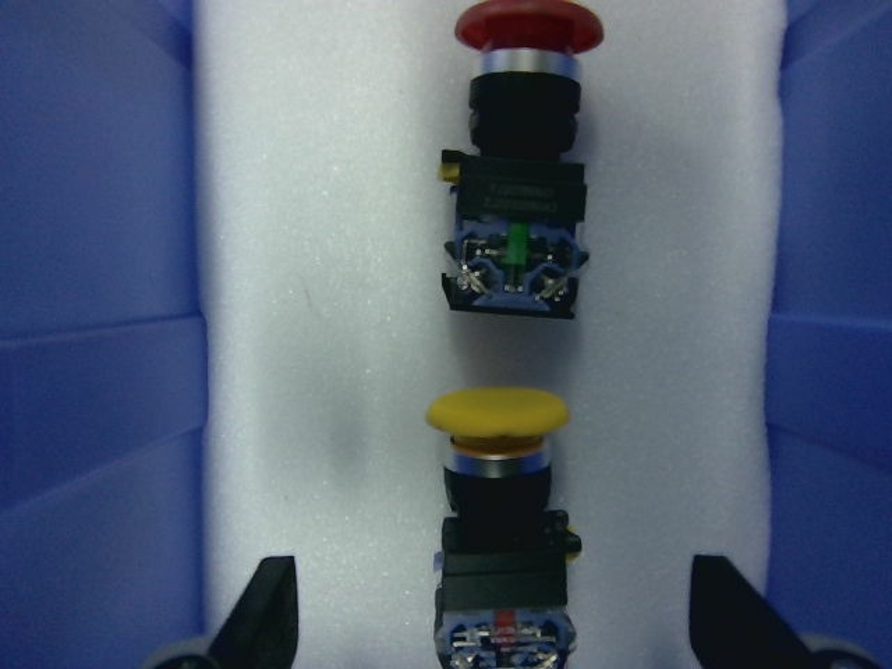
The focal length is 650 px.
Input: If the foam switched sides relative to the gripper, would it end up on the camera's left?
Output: no
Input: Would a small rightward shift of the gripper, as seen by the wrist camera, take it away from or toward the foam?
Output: away from
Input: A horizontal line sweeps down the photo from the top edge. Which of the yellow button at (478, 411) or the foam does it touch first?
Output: the foam
